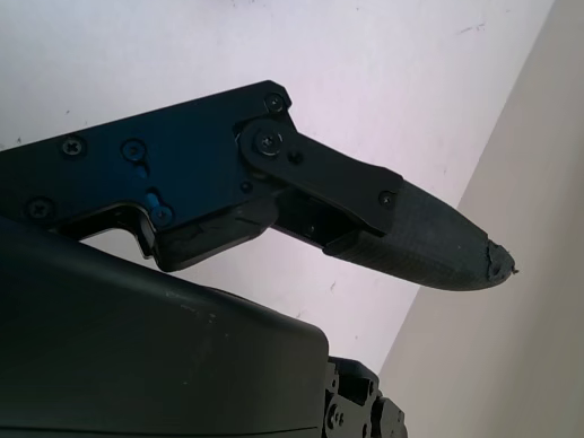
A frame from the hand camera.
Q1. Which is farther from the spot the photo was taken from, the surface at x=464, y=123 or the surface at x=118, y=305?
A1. The surface at x=464, y=123 is the more distant one.

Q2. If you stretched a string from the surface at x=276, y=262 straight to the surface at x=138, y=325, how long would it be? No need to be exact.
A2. About 0.27 meters apart.

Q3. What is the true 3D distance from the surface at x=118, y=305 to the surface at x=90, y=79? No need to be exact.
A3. About 0.17 meters apart.

